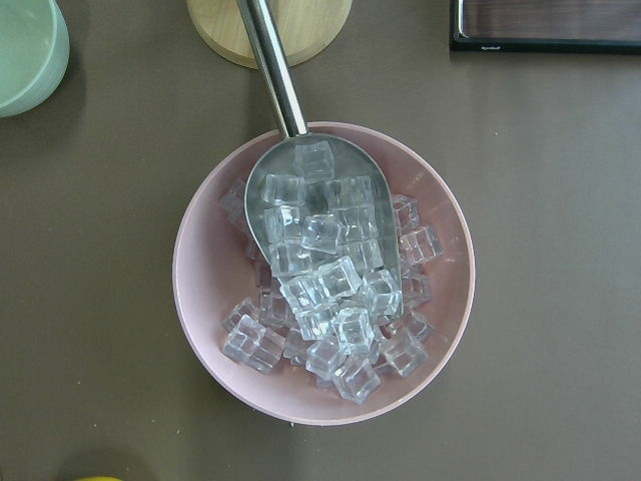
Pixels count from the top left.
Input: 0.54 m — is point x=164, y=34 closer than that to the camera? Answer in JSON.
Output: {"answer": true}
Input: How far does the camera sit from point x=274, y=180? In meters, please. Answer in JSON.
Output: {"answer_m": 0.313}
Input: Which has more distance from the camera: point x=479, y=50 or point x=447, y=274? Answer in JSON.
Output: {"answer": "point x=479, y=50"}
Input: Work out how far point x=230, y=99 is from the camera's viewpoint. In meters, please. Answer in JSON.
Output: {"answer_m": 0.415}
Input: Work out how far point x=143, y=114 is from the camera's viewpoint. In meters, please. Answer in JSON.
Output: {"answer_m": 0.417}
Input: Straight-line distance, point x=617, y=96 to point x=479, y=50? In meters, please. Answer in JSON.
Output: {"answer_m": 0.126}
